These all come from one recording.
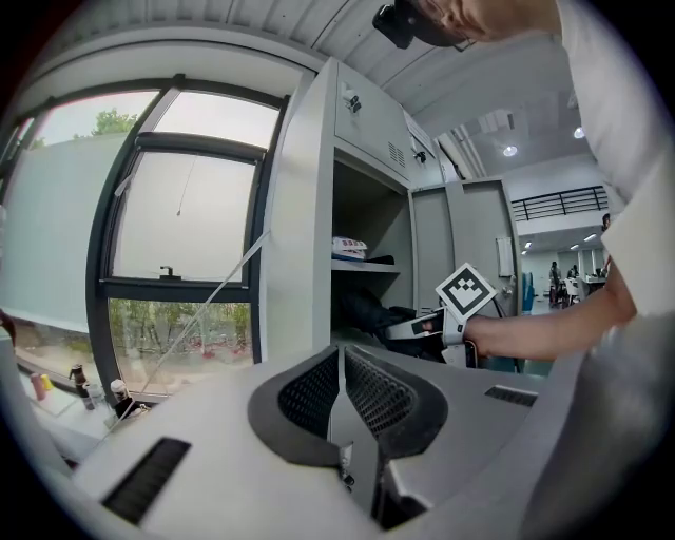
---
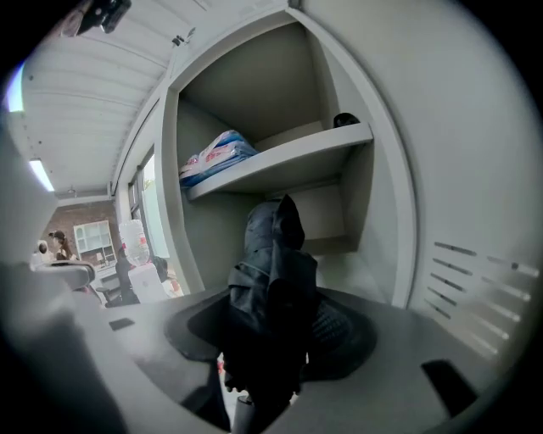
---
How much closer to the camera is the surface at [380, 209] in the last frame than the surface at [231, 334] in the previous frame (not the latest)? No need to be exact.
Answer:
24 inches
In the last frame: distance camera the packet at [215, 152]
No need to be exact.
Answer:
6 inches
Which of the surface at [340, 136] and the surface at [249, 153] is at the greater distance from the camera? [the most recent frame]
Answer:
The surface at [249, 153]
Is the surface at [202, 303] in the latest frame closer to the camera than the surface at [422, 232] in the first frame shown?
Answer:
Yep
